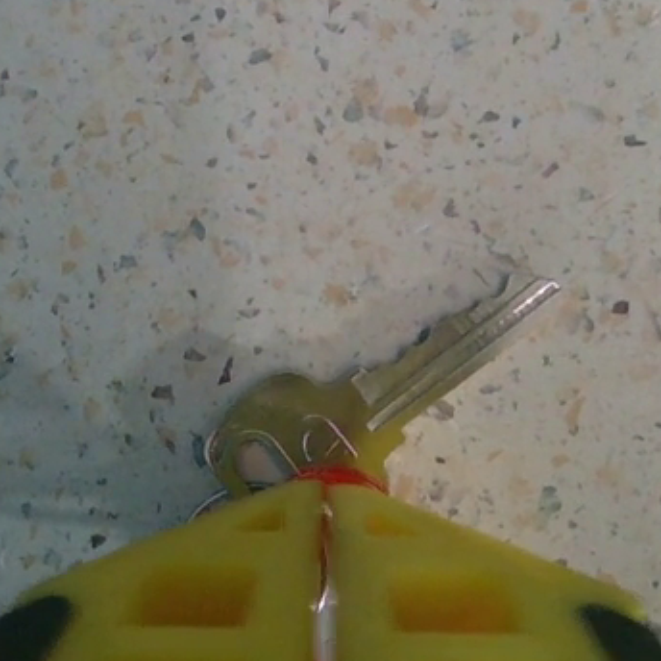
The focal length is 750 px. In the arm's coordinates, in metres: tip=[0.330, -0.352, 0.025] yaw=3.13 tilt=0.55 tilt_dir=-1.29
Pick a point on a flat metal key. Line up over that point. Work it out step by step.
Flat metal key: pixel (439, 360)
Spot straight below the gripper: (323, 525)
Error right in the picture ≈ 0.015 m
Error up in the picture ≈ 0.020 m
Picture right, in the arm's axes = (cos(yaw), sin(yaw)) = (cos(3.13), sin(3.13)) = (-1.000, 0.012)
Picture up, in the arm's axes = (-sin(yaw), cos(yaw)) = (-0.012, -1.000)
Move = error right × picture right + error up × picture up = 0.015 × (-1.000, 0.012) + 0.020 × (-0.012, -1.000) = (-0.015, -0.020) m
New position = tip + move = (0.330, -0.352) + (-0.015, -0.020) = (0.315, -0.372) m
Length of the move = √((-0.015)² + (-0.020)²) = 0.025 m
Lined up before the move (within 0.02 m)? 0.025 ≥ 0.02, so no
